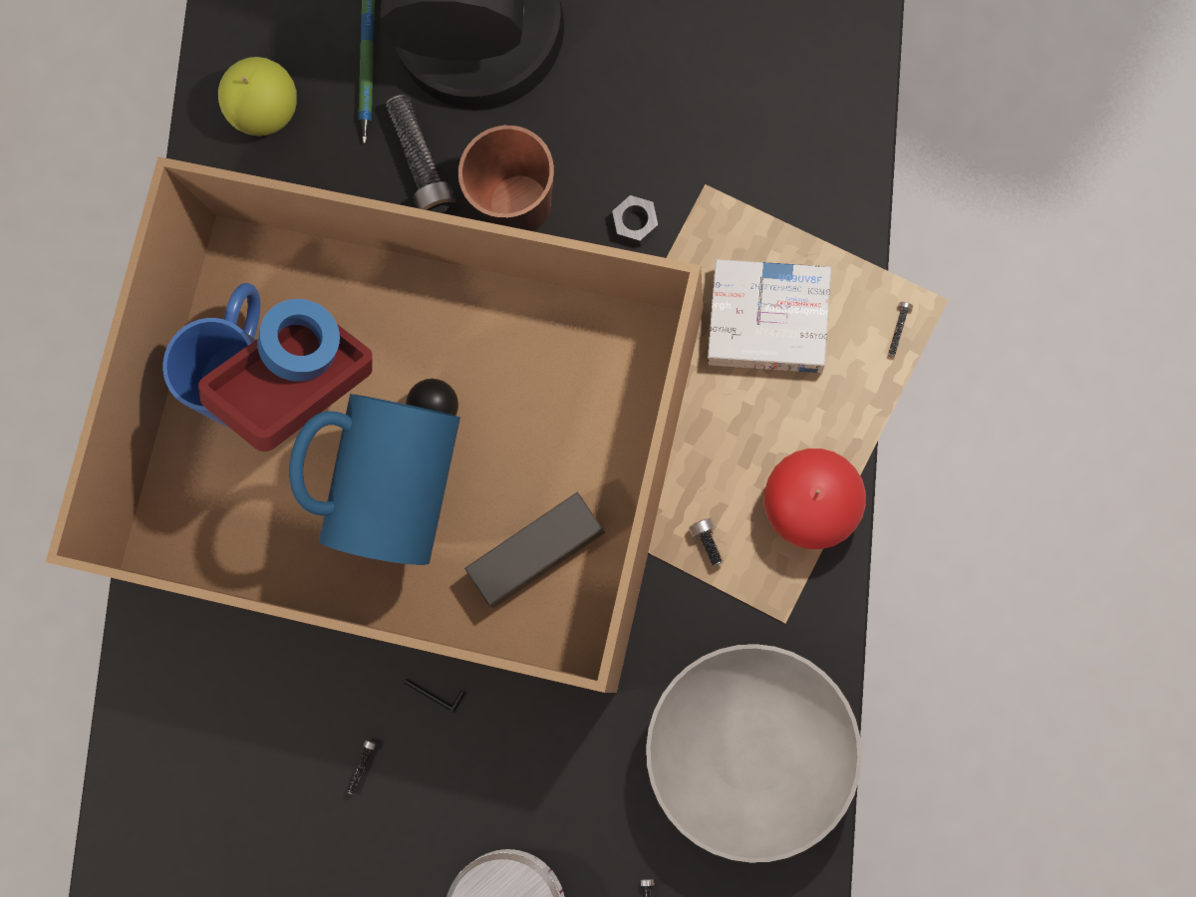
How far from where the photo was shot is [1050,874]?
1.700 m

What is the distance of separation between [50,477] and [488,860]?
97.9 cm

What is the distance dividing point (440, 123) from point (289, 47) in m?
0.141

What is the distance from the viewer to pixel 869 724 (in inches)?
68.49

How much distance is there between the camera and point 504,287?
3.965 ft

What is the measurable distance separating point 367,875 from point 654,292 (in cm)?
48.1

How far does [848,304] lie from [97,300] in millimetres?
1066

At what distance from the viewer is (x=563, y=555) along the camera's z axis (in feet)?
3.759

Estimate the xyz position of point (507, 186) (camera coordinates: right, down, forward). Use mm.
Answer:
(-71, -205, 1222)

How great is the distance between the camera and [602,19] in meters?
1.241

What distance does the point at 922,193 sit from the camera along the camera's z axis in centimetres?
182.9

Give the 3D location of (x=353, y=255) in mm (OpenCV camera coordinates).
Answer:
(-192, -151, 1222)

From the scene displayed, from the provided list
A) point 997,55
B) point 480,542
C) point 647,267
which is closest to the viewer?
point 647,267

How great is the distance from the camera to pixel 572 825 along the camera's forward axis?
1.145m

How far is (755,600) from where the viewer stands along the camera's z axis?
1.159 meters

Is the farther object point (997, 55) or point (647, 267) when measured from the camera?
point (997, 55)

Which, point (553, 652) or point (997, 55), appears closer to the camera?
point (553, 652)
